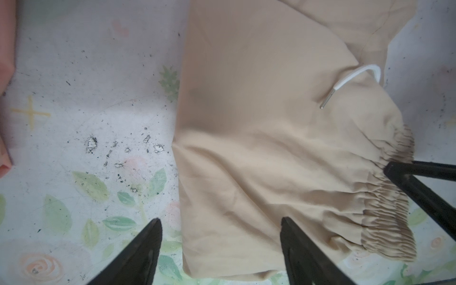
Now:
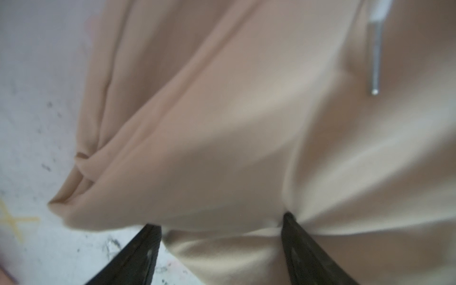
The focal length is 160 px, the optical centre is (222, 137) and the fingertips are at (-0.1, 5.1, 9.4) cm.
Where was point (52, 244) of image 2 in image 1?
[52, 134]
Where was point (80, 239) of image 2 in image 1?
[72, 133]
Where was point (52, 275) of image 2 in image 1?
[41, 159]
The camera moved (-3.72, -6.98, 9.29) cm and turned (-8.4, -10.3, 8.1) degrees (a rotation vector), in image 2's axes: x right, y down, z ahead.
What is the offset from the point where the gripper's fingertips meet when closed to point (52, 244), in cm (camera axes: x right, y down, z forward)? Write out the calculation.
In image 1: (52, 134)
Lens distortion: small
Without the rotation = (52, 134) rotated by (8.4, 10.3, -8.1) degrees = (103, 131)
Disparity in y = 131 - 244 = -113 px
Pixels from centre = 131 - 137 = -6 px
Depth = (focal length * move down - pixels from centre * move ahead) / disparity = (160 * (-6.98) - (-6) * 9.29) / (-113) = (-1116.8 - (-55.74)) / (-113) = -1061.06 / (-113) = 9.4 cm
Right of the camera ~ -10.0 cm
Down from the camera ~ 5.9 cm
From the fingertips = (right, down, depth) - fingertips = (-10.0, 5.9, 9.4) - (-0.1, 5.1, 9.4) = (-9.9, 0.8, 0.0) cm
Between the fingers? no
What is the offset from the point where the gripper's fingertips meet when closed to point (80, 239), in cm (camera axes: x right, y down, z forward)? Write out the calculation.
In image 1: (72, 133)
Lens distortion: small
Without the rotation = (72, 133) rotated by (8.4, 10.3, -8.1) degrees = (117, 128)
Disparity in y = 128 - 239 = -111 px
Pixels from centre = 128 - 137 = -9 px
Depth = (focal length * move down - pixels from centre * move ahead) / disparity = (160 * (-6.98) - (-9) * 9.29) / (-111) = (-1116.8 - (-83.61)) / (-111) = -1033.19 / (-111) = 9.3 cm
Right of the camera ~ -8.2 cm
Down from the camera ~ 5.6 cm
From the fingertips = (right, down, depth) - fingertips = (-8.2, 5.6, 9.3) - (-0.1, 5.1, 9.4) = (-8.1, 0.5, -0.1) cm
Between the fingers? no
